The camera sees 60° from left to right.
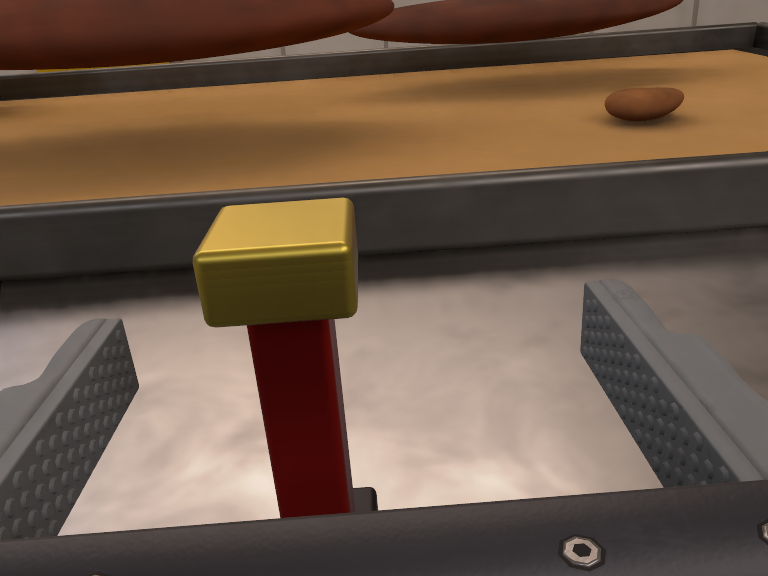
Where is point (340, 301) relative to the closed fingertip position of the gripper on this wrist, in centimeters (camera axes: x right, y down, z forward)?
(-0.1, -0.9, -4.6)

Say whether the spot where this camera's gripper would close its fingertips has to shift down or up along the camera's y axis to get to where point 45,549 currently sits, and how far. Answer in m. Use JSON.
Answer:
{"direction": "down", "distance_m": 0.017}

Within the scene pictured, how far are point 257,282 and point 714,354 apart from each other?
0.09m

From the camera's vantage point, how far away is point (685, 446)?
11.1cm

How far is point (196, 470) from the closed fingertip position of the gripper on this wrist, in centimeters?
15.1

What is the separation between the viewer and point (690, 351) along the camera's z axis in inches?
4.93

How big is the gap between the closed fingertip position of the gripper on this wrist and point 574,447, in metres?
0.15

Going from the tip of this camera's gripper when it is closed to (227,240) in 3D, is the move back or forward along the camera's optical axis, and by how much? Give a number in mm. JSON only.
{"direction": "back", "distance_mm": 45}

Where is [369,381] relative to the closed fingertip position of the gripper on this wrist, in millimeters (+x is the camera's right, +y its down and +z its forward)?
(-1, 35, 168)

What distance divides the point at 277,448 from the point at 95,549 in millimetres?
67

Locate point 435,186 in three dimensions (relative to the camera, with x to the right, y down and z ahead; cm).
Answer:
(3.5, -6.9, 45.2)

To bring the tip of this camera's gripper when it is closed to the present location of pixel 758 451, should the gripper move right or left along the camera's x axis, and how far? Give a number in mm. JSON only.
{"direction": "right", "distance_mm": 62}

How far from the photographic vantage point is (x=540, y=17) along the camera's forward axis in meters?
0.91

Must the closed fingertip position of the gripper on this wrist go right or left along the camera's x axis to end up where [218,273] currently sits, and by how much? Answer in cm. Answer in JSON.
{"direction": "left", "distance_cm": 2.2}

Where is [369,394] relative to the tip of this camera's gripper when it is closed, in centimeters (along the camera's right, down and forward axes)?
(0.0, 4.0, 15.8)

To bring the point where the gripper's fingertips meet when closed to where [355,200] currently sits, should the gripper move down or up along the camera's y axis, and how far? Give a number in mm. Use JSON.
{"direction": "up", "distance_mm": 72}

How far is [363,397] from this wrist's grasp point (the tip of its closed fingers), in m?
0.16

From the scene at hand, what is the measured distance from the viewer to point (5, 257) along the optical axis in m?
0.46

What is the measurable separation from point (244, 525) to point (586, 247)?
426mm

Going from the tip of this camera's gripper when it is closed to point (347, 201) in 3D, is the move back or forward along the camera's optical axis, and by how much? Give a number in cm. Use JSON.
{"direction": "back", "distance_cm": 2.9}
